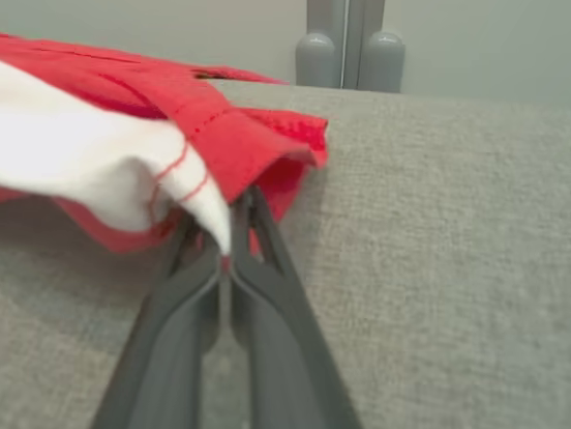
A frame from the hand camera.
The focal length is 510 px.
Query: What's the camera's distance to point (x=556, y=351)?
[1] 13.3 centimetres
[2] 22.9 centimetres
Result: [1]
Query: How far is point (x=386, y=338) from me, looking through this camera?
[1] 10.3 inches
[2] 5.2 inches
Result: [2]
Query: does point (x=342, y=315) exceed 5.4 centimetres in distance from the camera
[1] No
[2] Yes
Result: [2]
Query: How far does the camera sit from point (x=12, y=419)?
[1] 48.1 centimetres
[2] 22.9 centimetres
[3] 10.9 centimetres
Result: [3]
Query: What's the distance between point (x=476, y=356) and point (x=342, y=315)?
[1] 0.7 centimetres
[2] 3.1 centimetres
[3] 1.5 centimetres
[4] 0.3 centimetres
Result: [2]
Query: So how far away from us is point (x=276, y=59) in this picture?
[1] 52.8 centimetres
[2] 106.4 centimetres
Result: [1]
